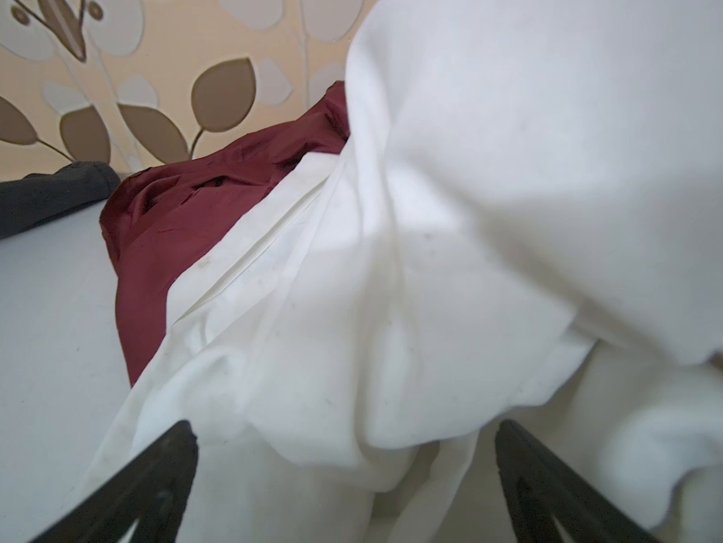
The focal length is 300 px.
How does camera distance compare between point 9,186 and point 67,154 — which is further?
point 67,154

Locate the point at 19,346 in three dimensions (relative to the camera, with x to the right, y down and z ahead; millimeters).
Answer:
(-281, 58, 231)

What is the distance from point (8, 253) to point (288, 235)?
33.9cm

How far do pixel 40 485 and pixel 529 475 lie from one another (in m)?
0.26

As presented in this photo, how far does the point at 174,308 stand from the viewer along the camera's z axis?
21.6cm

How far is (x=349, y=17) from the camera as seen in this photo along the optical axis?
0.36m

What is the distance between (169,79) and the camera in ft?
1.24

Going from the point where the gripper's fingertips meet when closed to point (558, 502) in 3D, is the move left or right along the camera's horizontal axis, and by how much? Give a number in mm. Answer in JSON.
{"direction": "right", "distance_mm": 45}

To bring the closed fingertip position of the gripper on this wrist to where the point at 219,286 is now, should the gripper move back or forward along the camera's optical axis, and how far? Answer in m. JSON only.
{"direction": "forward", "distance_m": 0.127}

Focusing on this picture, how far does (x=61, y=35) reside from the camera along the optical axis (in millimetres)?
334

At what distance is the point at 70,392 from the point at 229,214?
0.574 feet

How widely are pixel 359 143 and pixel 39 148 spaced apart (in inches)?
21.31

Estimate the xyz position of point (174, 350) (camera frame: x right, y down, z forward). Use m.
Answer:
(-0.126, 0.049, 0.196)

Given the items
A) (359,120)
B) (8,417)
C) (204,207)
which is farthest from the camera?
(204,207)

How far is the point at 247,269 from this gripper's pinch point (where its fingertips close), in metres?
0.16

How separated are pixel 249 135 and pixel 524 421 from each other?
0.43m

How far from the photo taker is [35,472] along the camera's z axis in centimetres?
17.6

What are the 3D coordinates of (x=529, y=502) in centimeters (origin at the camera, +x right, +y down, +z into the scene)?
(4.0, 5.2, 7.8)

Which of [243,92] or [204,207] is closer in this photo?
[204,207]

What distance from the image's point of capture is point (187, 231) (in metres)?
0.28

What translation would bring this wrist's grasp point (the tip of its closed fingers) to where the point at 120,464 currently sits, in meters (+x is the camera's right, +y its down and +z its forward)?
(-0.142, 0.063, 0.085)

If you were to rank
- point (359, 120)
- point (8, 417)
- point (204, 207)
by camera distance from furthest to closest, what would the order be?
1. point (204, 207)
2. point (8, 417)
3. point (359, 120)

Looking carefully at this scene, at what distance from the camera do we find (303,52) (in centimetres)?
37.6

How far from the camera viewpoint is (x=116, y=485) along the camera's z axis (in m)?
0.07

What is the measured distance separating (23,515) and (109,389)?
0.07 m

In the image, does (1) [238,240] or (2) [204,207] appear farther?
(2) [204,207]

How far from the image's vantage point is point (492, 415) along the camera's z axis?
0.402 ft
